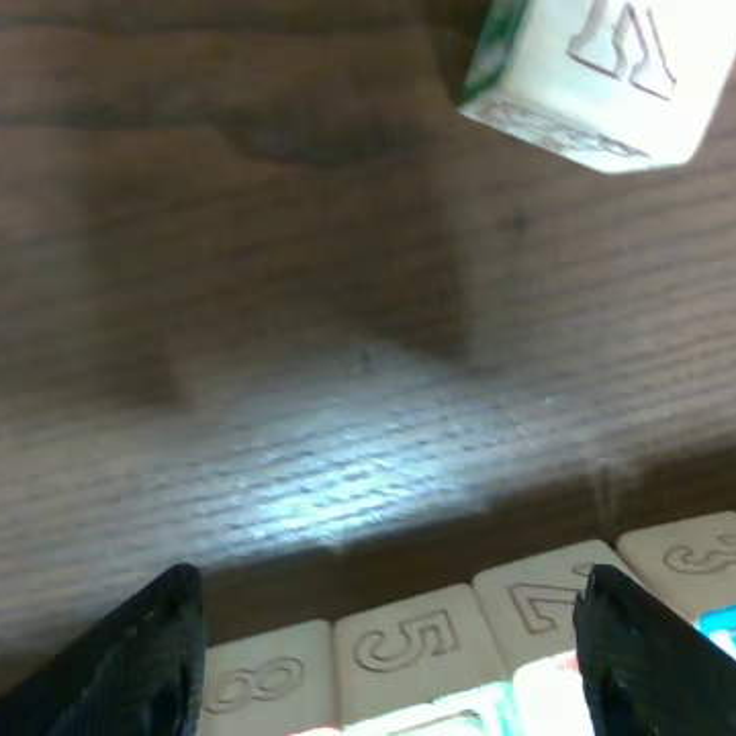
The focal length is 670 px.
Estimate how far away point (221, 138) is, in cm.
11.4
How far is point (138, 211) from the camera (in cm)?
11.5
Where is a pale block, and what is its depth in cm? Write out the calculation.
Location: (416, 645)
Edge pixels: (338, 676), (487, 631)
Size in the image = sqrt((487 - 338)**2 + (676 - 631)**2) = 156 px
True size ~ 2.8 cm
Depth = focal length * true size / size in the image = 670 * 2.8 / 156 = 12.0 cm
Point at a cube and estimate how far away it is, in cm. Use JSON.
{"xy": [598, 72], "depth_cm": 9.0}
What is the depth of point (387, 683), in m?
0.115
